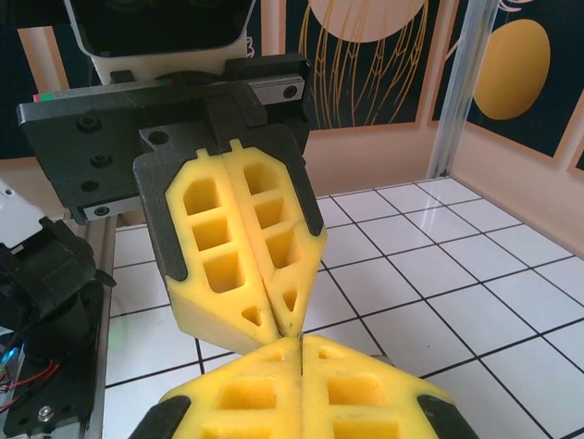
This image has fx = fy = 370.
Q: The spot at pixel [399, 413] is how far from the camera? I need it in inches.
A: 2
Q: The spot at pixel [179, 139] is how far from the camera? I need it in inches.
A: 5
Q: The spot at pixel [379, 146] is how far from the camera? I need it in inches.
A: 32
